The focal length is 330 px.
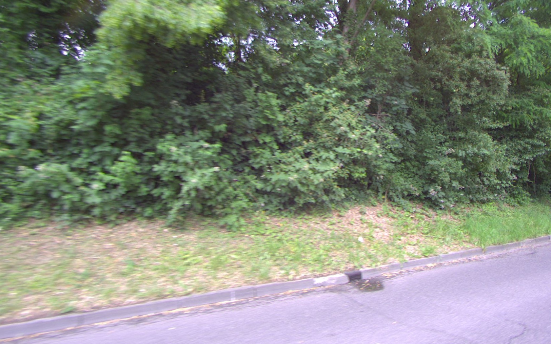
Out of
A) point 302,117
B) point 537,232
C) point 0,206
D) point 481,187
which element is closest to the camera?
point 0,206

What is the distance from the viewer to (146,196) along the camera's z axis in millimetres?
5980

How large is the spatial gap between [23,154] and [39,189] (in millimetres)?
523

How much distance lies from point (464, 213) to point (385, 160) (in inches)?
130

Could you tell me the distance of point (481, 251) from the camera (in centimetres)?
761

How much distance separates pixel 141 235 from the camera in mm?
5339

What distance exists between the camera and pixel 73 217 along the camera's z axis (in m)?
5.20

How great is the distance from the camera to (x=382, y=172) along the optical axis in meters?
8.74

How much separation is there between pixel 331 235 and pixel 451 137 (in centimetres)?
720

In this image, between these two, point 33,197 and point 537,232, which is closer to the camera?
point 33,197

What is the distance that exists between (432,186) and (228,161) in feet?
20.3

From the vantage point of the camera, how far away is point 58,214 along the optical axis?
17.4 ft

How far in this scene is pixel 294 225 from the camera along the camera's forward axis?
22.6ft

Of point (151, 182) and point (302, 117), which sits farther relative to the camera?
point (302, 117)

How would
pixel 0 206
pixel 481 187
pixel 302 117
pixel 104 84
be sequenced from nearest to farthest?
pixel 104 84 → pixel 0 206 → pixel 302 117 → pixel 481 187

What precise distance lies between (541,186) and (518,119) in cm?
446

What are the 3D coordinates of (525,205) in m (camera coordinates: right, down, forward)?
(10.32, 1.31, 13.37)

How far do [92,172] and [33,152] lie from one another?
2.63ft

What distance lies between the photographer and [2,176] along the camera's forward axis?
4.95 m

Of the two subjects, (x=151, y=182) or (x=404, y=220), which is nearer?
(x=151, y=182)

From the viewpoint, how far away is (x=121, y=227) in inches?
216

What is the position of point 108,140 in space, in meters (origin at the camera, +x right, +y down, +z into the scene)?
(-2.55, -0.46, 5.24)

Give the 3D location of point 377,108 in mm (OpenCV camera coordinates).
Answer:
(2818, -1679, 9182)
